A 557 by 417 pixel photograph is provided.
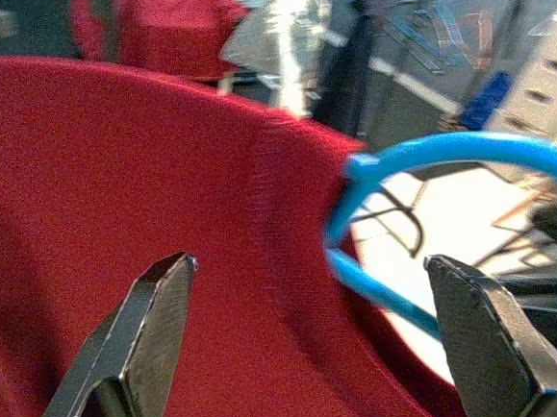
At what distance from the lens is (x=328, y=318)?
113mm

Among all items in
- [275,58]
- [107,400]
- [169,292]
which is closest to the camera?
[107,400]

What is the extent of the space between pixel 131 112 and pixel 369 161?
75 millimetres

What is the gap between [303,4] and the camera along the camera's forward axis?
630 millimetres

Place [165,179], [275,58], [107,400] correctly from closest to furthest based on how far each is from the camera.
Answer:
[107,400]
[165,179]
[275,58]

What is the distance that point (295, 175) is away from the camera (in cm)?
10.0

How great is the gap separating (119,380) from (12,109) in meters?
0.12

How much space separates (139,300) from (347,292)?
5.9 cm

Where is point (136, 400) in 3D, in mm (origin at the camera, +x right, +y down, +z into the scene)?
(-25, 34, 68)

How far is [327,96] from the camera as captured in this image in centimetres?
82.9

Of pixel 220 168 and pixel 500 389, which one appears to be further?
pixel 220 168

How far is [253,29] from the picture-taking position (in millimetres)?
659

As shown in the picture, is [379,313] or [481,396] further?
[379,313]

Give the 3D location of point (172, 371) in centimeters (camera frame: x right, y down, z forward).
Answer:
(-2.3, 3.6, 8.4)

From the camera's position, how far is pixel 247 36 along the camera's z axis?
0.67 m

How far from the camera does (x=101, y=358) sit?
0.222 ft

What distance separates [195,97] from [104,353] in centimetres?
7.0

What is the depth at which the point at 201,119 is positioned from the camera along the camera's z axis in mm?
110

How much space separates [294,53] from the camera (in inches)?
27.32

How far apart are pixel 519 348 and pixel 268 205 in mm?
65

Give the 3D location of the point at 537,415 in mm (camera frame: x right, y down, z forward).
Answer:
(43, 35, 63)

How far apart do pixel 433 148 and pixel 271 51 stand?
607 mm

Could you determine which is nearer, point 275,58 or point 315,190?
point 315,190
